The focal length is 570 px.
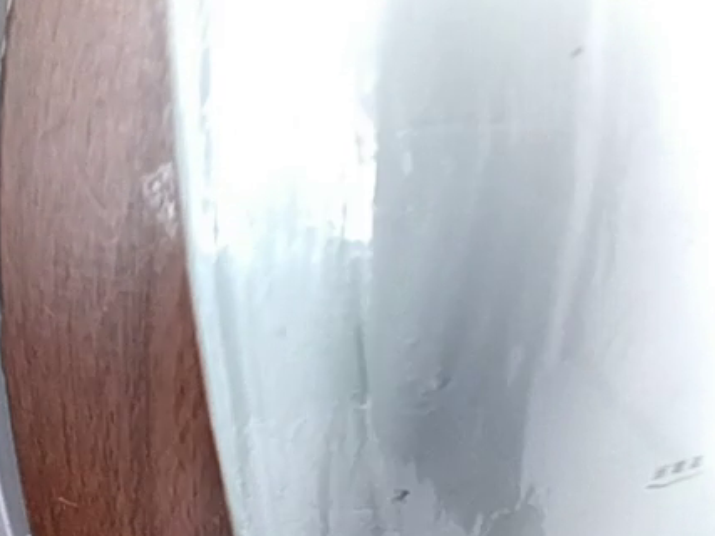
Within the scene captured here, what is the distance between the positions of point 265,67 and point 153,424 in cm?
6.8

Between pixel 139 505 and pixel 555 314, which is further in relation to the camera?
pixel 139 505

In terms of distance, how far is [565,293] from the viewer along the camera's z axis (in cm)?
8.0

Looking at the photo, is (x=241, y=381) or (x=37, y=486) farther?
(x=37, y=486)

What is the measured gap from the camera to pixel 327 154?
0.235 ft

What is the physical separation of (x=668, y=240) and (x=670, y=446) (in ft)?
0.13

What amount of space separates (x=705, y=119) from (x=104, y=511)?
0.442 feet

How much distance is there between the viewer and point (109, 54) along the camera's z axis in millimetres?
78

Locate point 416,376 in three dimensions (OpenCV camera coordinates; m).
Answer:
(0.009, 0.016, 0.081)

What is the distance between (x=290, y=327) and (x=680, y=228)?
2.39 inches

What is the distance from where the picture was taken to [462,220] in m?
0.08

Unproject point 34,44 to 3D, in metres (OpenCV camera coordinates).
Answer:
(-0.051, -0.036, 0.076)

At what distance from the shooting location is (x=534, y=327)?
8.1 centimetres

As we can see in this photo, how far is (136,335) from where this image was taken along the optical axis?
9.3cm

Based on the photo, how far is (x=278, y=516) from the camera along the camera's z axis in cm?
8.7

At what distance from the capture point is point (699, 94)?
0.07m
